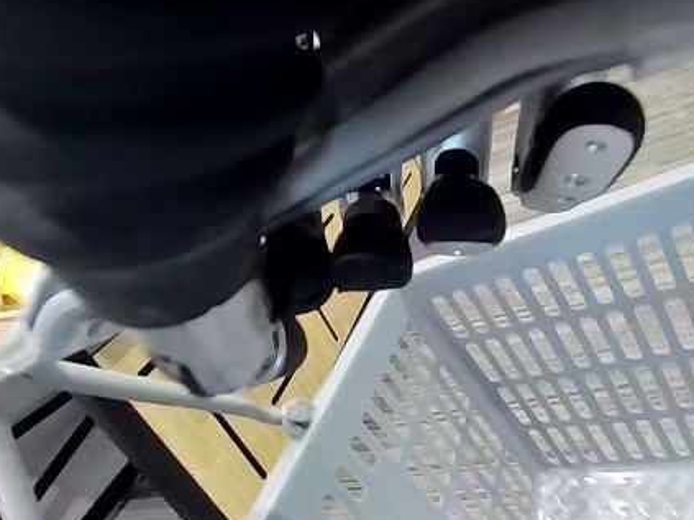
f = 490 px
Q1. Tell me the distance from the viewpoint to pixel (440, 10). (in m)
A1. 0.060 m

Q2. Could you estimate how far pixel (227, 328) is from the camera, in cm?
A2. 8.4 cm

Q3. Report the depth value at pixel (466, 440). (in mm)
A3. 323 mm

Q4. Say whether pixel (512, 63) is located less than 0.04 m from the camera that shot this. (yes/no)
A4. No

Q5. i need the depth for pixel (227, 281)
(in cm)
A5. 7.6 cm

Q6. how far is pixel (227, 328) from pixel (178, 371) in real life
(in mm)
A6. 14 mm

